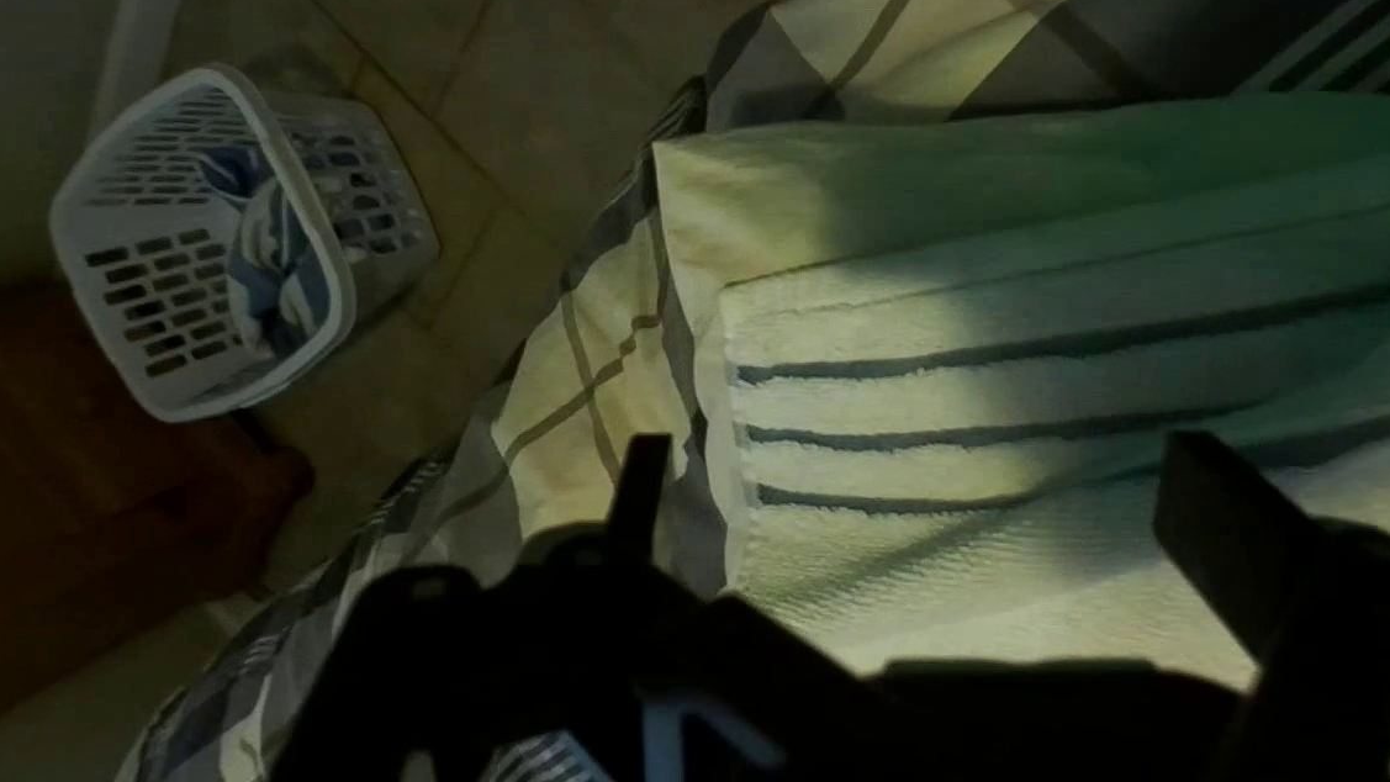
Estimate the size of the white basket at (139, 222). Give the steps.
Physical span ≈ 44.1 cm
Edge pixels: (148, 96), (323, 357)
Span in the image = √((323 - 148)² + (357 - 96)²) = 314 px
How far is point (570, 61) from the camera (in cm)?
120.3
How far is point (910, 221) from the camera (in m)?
0.285
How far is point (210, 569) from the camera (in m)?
1.706
